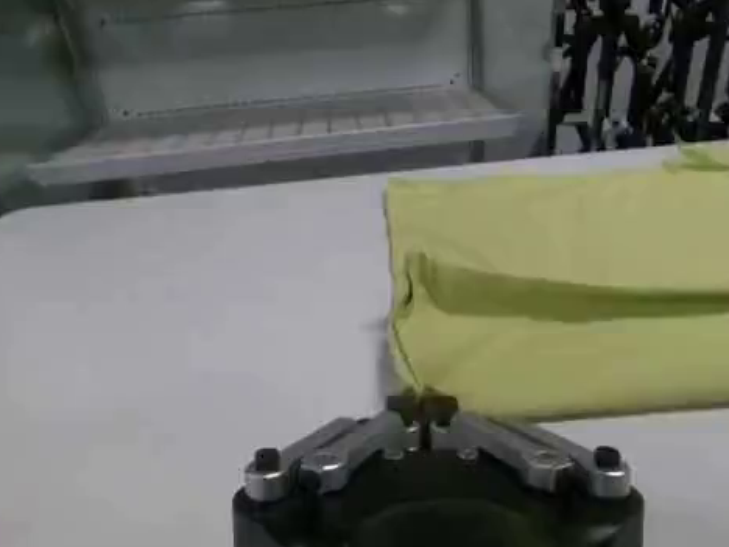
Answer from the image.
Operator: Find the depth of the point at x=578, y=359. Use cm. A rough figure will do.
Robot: 25 cm
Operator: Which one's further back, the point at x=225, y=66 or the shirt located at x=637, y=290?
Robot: the point at x=225, y=66
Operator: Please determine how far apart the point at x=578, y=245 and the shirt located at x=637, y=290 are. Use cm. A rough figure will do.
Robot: 8 cm
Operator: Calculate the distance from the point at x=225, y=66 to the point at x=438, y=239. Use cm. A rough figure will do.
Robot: 104 cm
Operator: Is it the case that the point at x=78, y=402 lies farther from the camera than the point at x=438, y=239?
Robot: no
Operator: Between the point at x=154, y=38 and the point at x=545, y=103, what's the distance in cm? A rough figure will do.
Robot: 89 cm
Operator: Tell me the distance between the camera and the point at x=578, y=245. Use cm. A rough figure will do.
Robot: 36 cm
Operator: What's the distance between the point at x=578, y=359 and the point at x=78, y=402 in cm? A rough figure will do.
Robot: 25 cm
